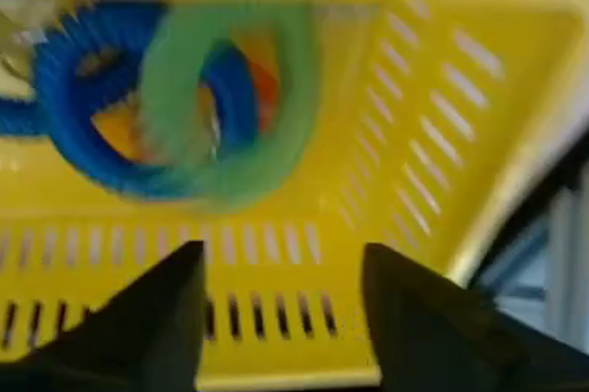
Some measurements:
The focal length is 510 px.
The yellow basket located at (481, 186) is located 4.4 centimetres from the end effector's fingertips.
